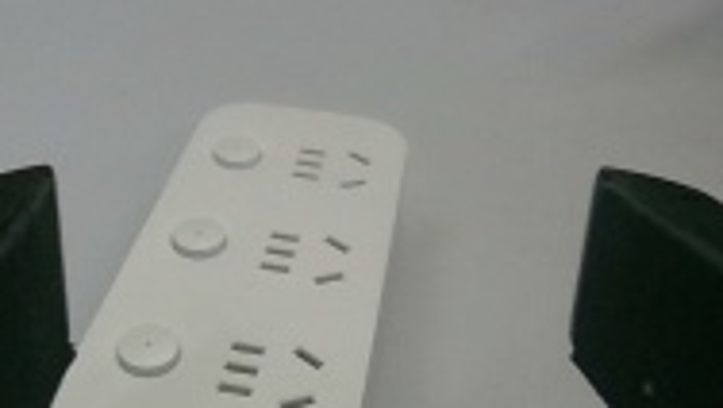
Input: Which of these is closer to the viewer: pixel x=609, y=352 or pixel x=244, y=313?
Output: Pixel x=609, y=352
Input: Tell me by how much pixel x=74, y=21 is farther from the camera than pixel x=67, y=140.
Output: 8.6 cm
Input: How far from the camera would you say pixel x=113, y=317 is?
Output: 20.3 cm
Input: Report the depth value at the power strip at x=221, y=394.
Output: 18.7 cm
Input: Find out if pixel x=478, y=25 is farther than 30 cm from the camera
(yes/no)
Output: Yes
Input: Compute the depth of pixel x=94, y=48 in camera coordinates.
Output: 38.1 cm
Input: how far between pixel x=74, y=21 and the power strip at x=221, y=394
Output: 27.5 cm
